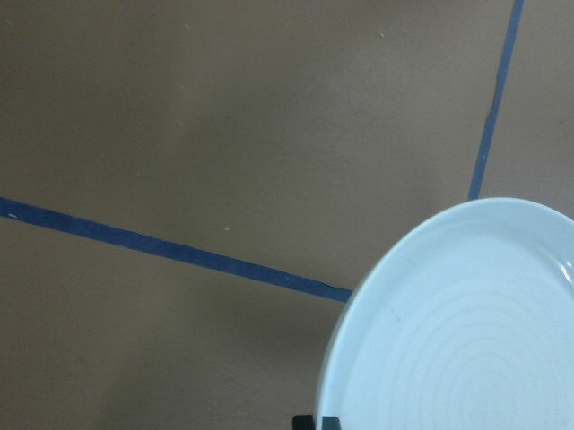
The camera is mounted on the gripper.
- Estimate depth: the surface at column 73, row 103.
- Approximately 22.7 cm.
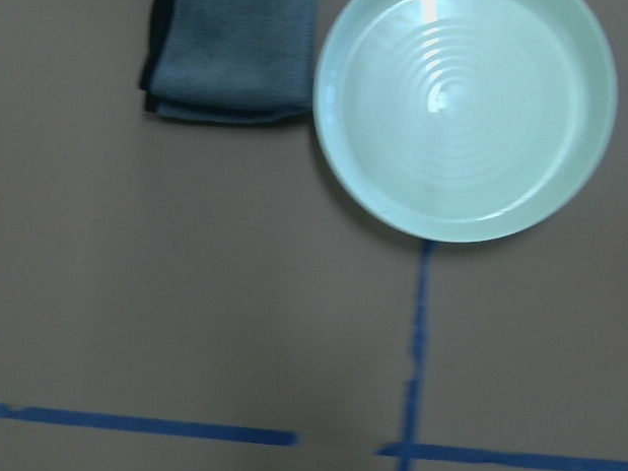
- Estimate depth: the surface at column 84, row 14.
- Approximately 32.1 cm.
